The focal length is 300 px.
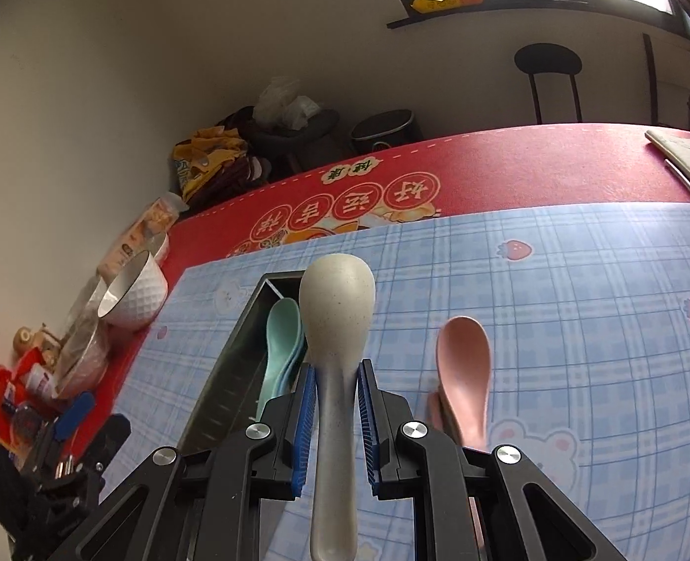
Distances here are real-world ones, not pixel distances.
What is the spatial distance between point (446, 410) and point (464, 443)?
28 millimetres

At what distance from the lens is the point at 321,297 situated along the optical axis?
130 millimetres

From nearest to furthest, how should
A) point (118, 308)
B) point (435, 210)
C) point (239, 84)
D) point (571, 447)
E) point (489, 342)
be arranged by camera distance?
point (571, 447), point (489, 342), point (435, 210), point (118, 308), point (239, 84)

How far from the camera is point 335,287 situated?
0.132m

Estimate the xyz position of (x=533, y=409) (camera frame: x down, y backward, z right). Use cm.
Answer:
(7.6, -14.7, 11.5)

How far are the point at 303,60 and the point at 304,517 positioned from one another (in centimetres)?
125.9

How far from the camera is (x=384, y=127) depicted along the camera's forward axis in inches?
36.50

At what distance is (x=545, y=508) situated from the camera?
43 millimetres

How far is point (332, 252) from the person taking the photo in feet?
1.090

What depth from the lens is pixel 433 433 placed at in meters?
0.073

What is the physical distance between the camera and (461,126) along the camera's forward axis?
3.229ft

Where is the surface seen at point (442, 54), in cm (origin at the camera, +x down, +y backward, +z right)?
(-78.5, -80.1, 34.2)

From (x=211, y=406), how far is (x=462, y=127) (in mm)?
1166

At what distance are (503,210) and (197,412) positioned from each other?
32.8 centimetres

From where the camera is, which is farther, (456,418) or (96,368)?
(96,368)

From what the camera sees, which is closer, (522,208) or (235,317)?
(522,208)

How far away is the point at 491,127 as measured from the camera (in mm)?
945

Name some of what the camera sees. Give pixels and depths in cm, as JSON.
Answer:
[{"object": "pink spoon", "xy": [464, 368], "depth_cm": 17.3}, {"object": "speckled grey-white spoon", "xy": [337, 328], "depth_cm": 12.4}]
